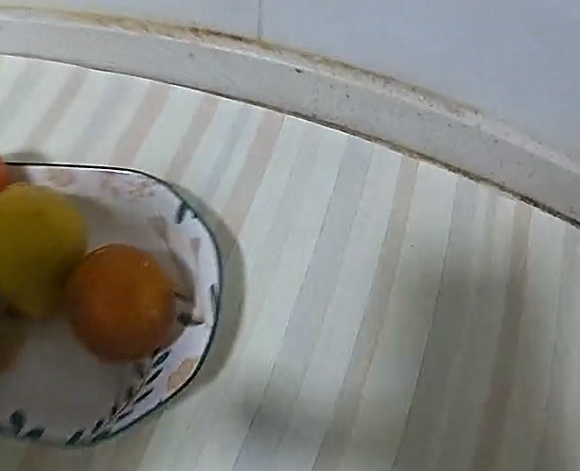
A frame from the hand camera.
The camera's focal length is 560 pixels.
1. Tell me how far into the scene the spot at (314, 156) sits, measured from the camera. (in cm)
35.9 centimeters
2. What is the range offset of the spot at (452, 5) behind the spot at (98, 258)? (in cm)
3.7 centimeters
3. Of the spot at (444, 176) and the spot at (269, 329), which lies nearer to the camera?
the spot at (269, 329)
4. Say the depth of the spot at (440, 375). (in cm)
29.6 centimeters
5. So how far away from us is the spot at (78, 232) in this picture? (in cm)
25.9 centimeters
